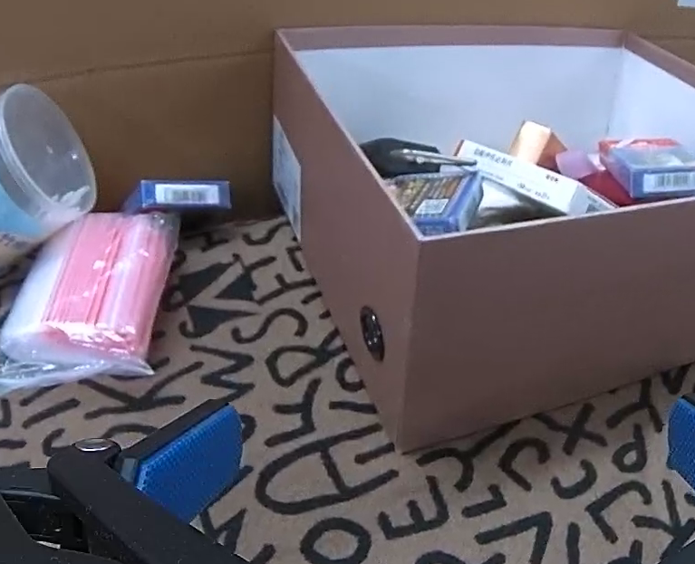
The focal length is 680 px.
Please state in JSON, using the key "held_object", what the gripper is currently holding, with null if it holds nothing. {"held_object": null}
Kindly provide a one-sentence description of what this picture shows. An open brownish-pink box filled with assorted small items stands on a letter-patterned surface, with a clear plastic tub, a pink-and-white plastic-wrapped packet and a small blue box to its left, and parts of a gripper with blue pads in the foreground.
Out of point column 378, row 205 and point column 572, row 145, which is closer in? point column 378, row 205
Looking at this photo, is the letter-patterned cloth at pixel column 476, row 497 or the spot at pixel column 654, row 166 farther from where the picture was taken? the spot at pixel column 654, row 166
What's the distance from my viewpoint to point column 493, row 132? 52.3 centimetres
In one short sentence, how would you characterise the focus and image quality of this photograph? The image is somewhat soft and lacking in fine detail, although the main objects remain clearly discernible.
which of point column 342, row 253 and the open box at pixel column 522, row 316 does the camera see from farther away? point column 342, row 253
